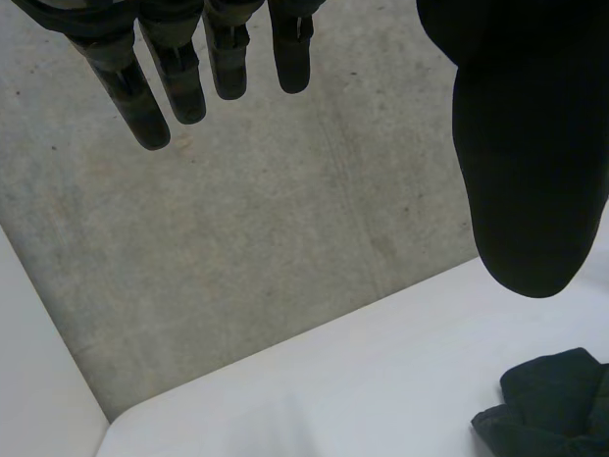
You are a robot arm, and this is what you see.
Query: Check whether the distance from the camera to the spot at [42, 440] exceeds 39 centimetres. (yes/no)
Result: yes
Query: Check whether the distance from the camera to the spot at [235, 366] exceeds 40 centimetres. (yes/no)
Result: yes
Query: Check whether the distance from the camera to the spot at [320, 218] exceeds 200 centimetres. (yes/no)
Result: no
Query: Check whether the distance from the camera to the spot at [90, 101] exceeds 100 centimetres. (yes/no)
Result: no
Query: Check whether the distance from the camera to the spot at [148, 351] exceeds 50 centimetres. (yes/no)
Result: yes
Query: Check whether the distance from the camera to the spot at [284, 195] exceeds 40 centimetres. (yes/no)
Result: yes
